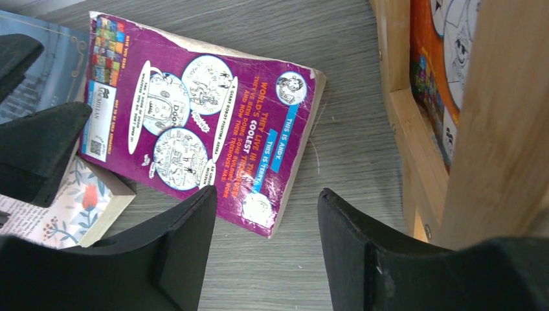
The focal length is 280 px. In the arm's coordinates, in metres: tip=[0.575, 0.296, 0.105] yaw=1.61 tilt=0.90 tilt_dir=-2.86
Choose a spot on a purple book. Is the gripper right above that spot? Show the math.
Purple book: at (204, 107)
Spot straight below the gripper: (289, 183)
Error right in the image ≈ -0.064 m
Error up in the image ≈ 0.057 m
Image right, in the arm's axes = (cos(yaw), sin(yaw)) = (cos(1.61), sin(1.61)) = (-0.039, 0.999)
Image up, in the arm's axes = (-sin(yaw), cos(yaw)) = (-0.999, -0.039)
Move = error right × image right + error up × image up = -0.064 × (-0.039, 0.999) + 0.057 × (-0.999, -0.039) = (-0.054, -0.066) m
Goal = tip + move = (0.575, 0.296) + (-0.054, -0.066) = (0.521, 0.230) m
Length of the move = √((-0.054)² + (-0.066)²) = 0.085 m
Lined up (within 0.02 m)? 0.085 ≥ 0.02, so no
